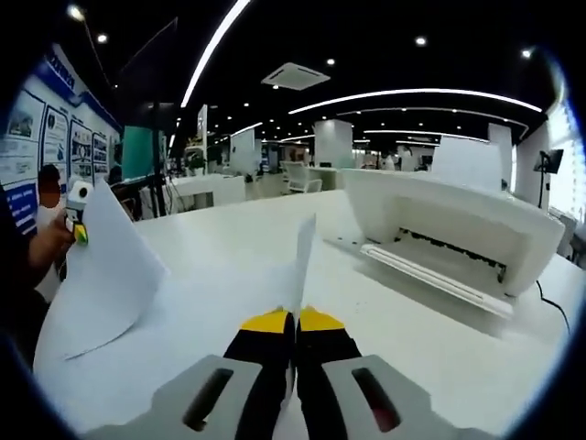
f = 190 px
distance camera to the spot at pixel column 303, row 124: 504.6 cm.
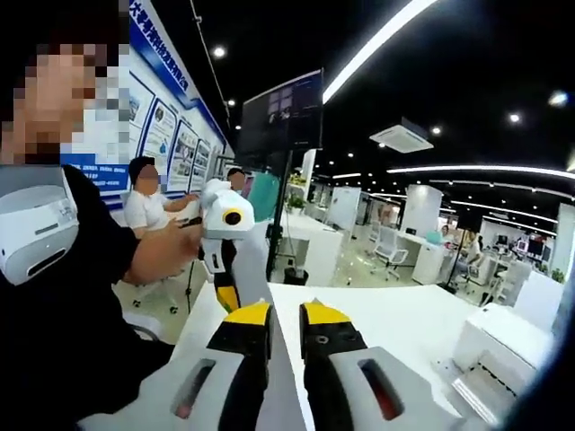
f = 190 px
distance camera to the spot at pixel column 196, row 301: 42.7 cm.
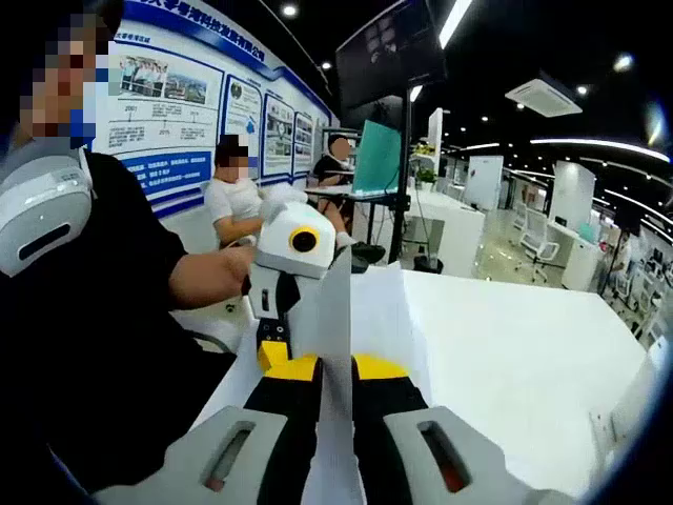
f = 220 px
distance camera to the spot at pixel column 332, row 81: 350.2 cm.
